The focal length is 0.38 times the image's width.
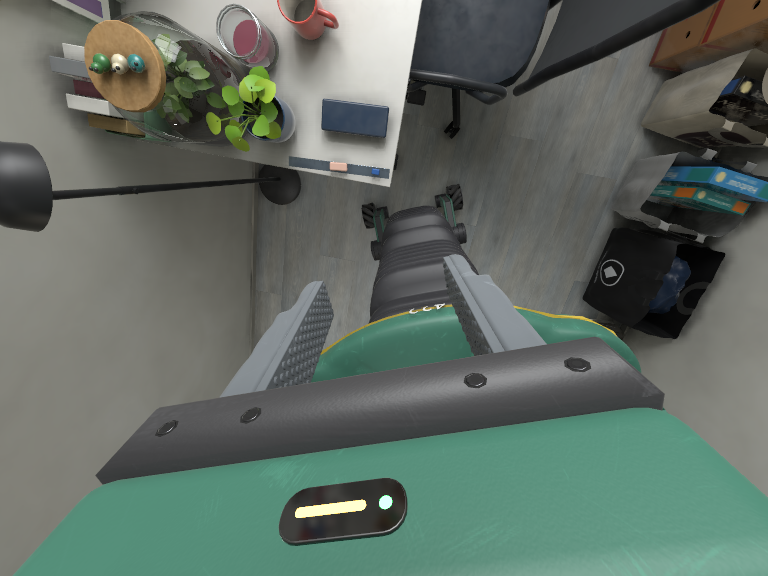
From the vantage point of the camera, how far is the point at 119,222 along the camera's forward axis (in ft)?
2.747

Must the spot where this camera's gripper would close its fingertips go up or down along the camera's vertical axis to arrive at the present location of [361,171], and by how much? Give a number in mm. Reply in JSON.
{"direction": "up", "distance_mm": 297}

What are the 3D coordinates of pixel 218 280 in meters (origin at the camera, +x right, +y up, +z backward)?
(-0.731, 0.033, -1.389)

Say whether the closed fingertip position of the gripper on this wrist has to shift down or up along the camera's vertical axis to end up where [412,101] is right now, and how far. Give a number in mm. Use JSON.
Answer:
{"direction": "up", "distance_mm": 630}

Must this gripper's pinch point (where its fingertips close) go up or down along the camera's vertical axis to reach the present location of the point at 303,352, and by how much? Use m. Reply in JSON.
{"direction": "down", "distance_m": 0.028}

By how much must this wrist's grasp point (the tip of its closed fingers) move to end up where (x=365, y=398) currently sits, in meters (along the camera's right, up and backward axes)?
(-0.005, -0.024, 0.117)

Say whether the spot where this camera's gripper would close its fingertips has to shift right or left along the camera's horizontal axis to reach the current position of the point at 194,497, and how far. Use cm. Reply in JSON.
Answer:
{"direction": "left", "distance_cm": 3.4}

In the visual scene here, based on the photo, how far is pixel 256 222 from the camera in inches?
64.29

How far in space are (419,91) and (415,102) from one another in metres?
0.034

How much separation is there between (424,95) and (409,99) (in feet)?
0.168

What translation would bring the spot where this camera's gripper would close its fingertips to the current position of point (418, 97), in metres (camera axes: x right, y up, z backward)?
(0.115, 0.641, -0.873)

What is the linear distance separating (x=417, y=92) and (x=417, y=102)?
0.029 meters

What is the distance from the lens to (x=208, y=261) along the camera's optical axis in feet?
4.215

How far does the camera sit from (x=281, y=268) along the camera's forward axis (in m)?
1.727

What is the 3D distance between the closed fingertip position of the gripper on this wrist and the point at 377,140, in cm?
69.4

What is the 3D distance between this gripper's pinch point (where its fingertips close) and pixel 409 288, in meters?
0.591

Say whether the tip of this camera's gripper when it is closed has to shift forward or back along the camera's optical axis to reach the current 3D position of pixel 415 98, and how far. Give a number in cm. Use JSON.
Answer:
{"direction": "forward", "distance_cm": 87.4}

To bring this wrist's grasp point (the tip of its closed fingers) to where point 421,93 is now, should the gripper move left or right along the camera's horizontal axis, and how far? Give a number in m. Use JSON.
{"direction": "right", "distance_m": 0.124}

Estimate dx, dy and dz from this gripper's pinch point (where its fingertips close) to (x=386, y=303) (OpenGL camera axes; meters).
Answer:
(0.005, -0.039, -0.591)

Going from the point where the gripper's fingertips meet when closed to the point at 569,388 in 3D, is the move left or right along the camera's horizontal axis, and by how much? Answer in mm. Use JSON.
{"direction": "right", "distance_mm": 34}
